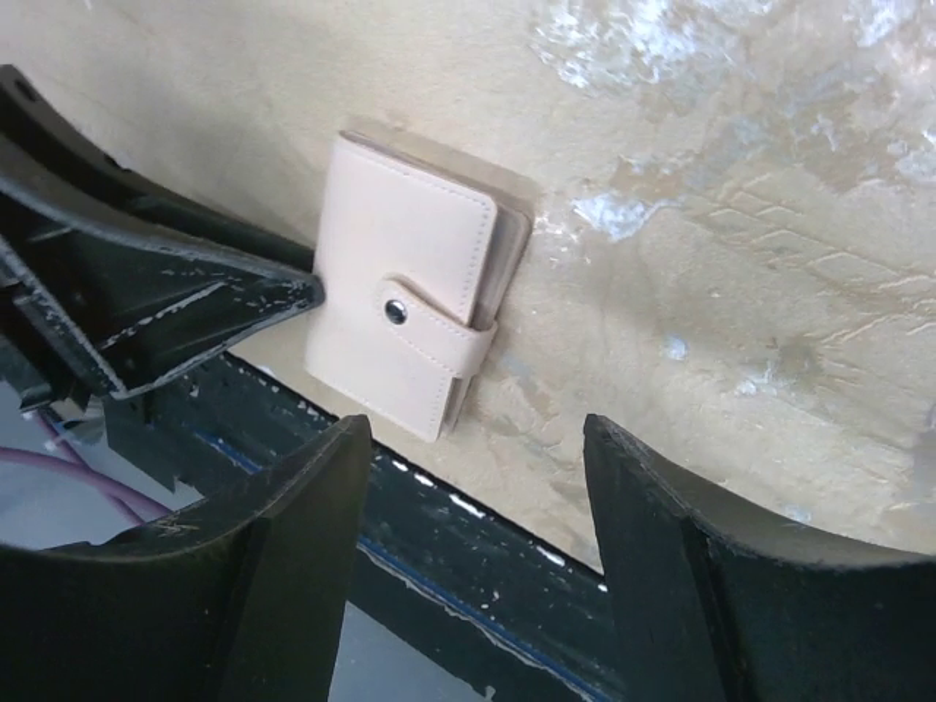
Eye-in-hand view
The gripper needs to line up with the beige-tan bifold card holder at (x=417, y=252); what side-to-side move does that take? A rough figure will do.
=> My estimate is 0.02 meters to the left.
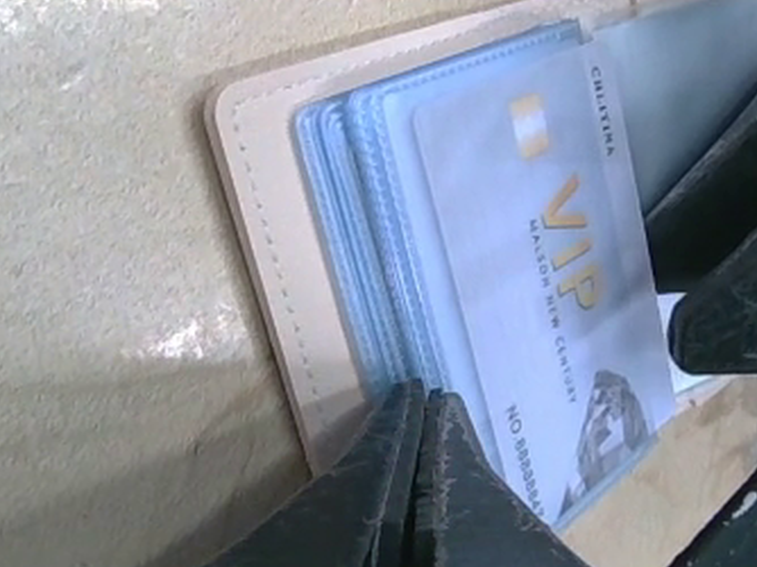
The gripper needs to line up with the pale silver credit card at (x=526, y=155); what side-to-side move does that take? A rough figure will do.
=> My estimate is 0.02 meters to the right.
